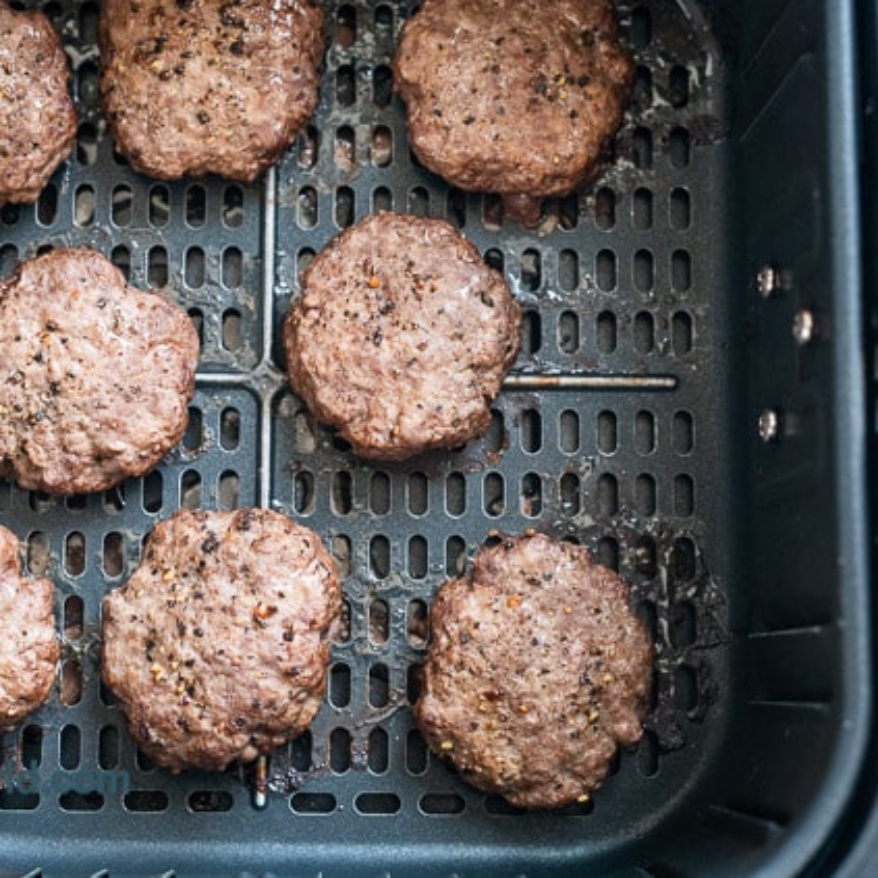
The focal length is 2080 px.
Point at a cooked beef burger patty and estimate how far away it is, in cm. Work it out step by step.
Position in the image: (534, 671)
Edge pixels: (526, 806), (542, 536)
Size in pixels = √((542 - 526)² + (806 - 536)²) = 270 px
True size ≈ 6.3 cm
Depth = focal length × true size / size in pixels = 2080 × 6.3 / 270 = 48.5 cm
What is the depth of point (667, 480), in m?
0.502
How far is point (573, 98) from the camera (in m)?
0.498
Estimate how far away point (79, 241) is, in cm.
51.2
